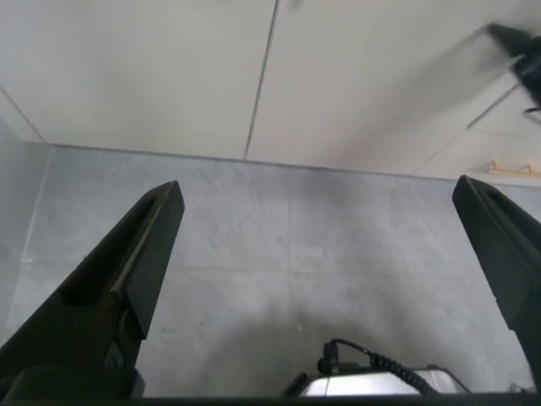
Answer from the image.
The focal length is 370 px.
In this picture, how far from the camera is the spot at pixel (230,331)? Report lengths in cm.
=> approximately 77.6 centimetres
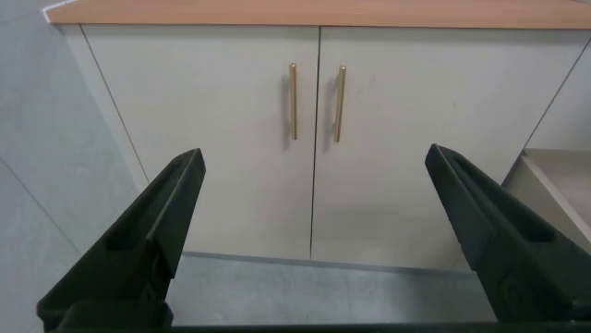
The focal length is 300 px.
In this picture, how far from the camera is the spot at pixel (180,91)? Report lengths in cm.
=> approximately 54.6 centimetres
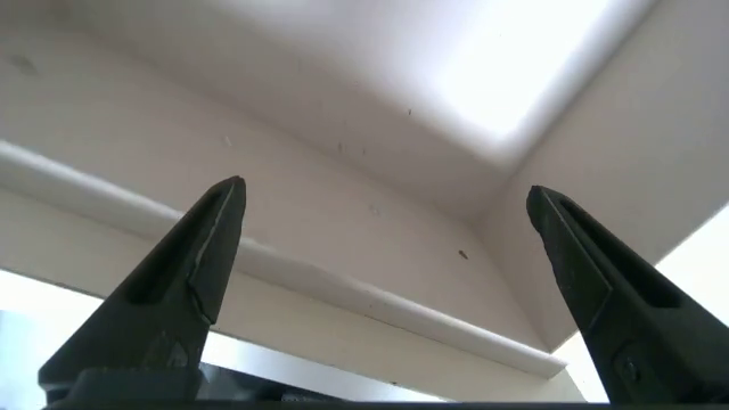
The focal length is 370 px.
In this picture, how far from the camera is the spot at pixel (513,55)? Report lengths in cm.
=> approximately 25.7 centimetres
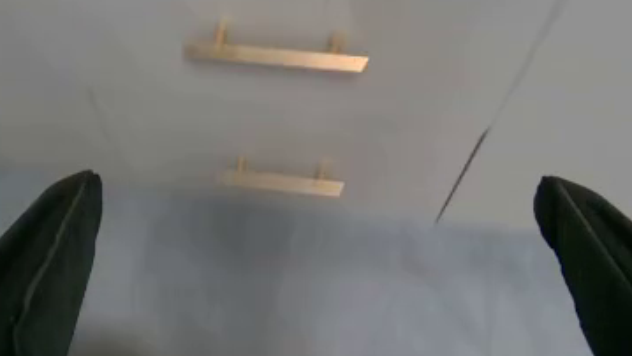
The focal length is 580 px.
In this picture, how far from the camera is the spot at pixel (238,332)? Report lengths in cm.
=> approximately 75.0 centimetres
